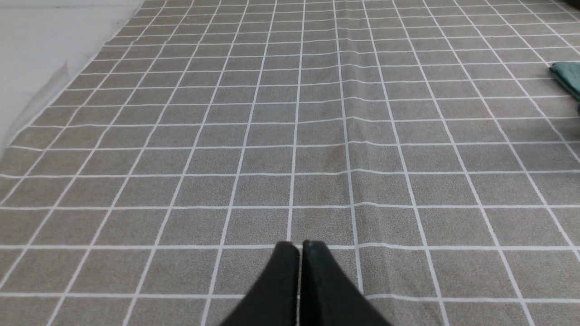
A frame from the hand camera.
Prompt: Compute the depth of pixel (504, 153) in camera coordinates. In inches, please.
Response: 13.6 inches from the camera.

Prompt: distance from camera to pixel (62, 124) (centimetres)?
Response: Roughly 38.0 centimetres from the viewpoint.

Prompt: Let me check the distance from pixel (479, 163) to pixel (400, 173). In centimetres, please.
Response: That's roughly 6.7 centimetres.

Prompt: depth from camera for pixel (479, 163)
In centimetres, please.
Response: I'd say 33.6 centimetres.

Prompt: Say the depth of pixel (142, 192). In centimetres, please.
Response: I'd estimate 31.4 centimetres.

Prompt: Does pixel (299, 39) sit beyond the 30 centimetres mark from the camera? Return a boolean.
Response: true

